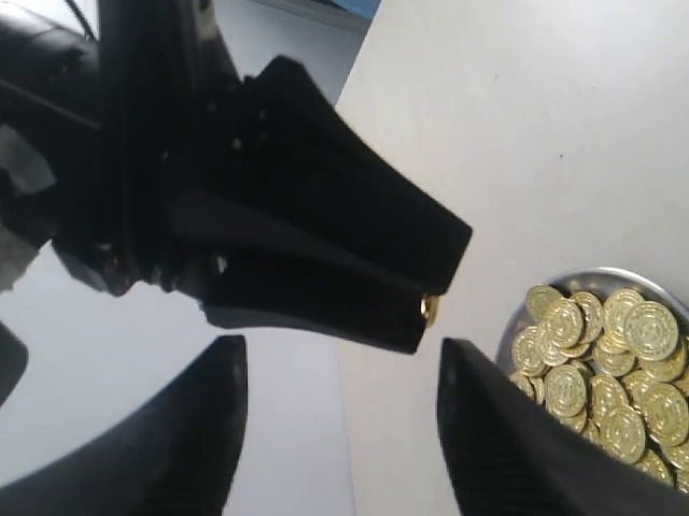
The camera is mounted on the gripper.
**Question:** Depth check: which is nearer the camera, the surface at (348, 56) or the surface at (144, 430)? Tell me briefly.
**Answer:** The surface at (144, 430) is nearer the lens.

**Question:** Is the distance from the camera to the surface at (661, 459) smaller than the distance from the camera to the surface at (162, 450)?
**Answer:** nope

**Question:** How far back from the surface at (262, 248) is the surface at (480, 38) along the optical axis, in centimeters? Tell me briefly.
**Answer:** by 41.3 cm

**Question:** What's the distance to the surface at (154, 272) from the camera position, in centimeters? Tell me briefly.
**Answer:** I'd say 16.2 cm.

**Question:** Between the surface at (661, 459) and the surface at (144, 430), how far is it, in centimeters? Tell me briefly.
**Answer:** Close to 32.3 cm.

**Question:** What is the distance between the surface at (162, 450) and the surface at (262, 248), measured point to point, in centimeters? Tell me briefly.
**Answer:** I get 8.1 cm.

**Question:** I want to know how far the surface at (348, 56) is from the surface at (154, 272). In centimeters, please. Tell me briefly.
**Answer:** I'd say 127.1 cm.

